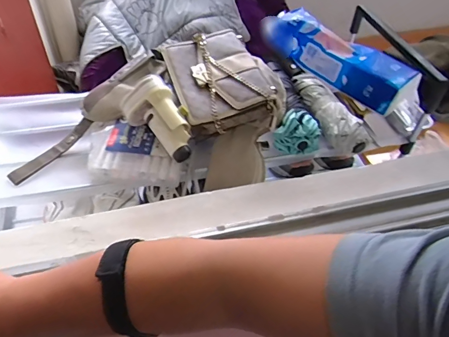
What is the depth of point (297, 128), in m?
0.674
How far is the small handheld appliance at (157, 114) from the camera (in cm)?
66.6
